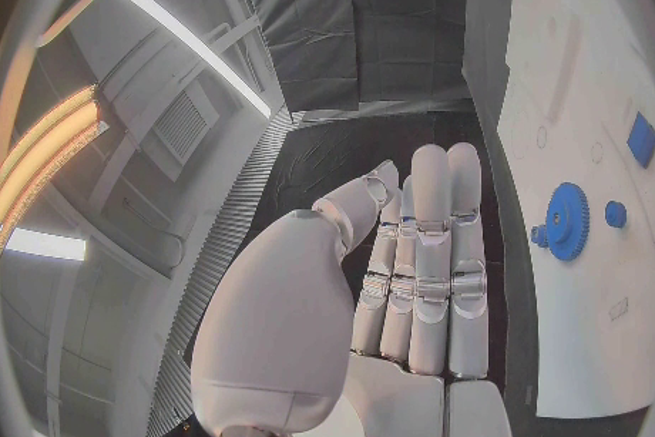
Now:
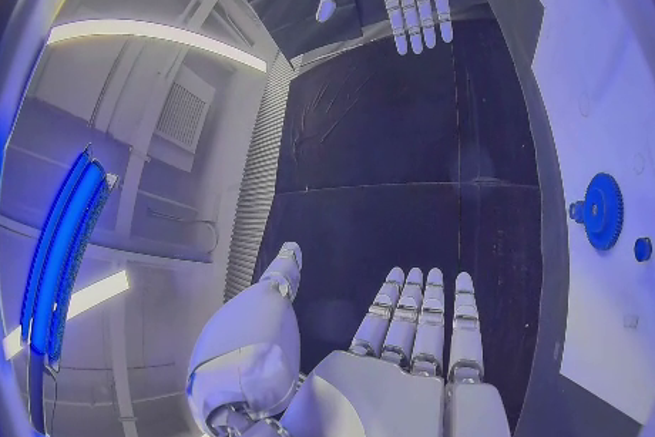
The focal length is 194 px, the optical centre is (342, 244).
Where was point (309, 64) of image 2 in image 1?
[308, 123]
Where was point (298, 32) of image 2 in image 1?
[304, 89]
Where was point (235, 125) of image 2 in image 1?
[228, 157]
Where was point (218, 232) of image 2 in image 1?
[185, 251]
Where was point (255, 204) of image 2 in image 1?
[228, 234]
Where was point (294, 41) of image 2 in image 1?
[298, 97]
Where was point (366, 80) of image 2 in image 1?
[355, 148]
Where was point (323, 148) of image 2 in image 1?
[304, 199]
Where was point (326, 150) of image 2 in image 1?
[306, 201]
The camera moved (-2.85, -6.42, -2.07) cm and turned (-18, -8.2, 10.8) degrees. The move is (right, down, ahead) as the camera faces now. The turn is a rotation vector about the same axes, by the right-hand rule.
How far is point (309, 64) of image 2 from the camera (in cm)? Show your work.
Same point in image 1: (308, 123)
Lens distortion: too large to triangulate
Estimated depth ≈ 101.0 cm
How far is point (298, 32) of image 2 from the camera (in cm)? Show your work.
Same point in image 1: (304, 89)
Lens distortion: too large to triangulate
Estimated depth ≈ 82.6 cm
